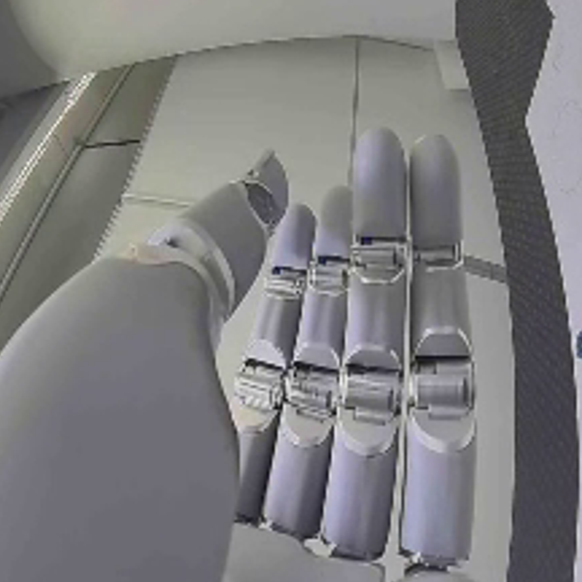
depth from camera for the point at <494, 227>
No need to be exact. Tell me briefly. Depth: 4 ft.
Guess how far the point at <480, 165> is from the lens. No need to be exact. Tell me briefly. Its depth is about 4 ft.
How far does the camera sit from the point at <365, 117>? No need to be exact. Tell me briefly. It's roughly 4 ft from the lens.
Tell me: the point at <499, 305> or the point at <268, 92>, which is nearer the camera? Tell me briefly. It looks like the point at <499, 305> is nearer.
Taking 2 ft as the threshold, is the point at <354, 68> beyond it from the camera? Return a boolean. true
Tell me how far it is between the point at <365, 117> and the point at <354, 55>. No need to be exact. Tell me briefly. That's roughly 1 ft.
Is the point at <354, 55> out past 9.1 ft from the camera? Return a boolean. false
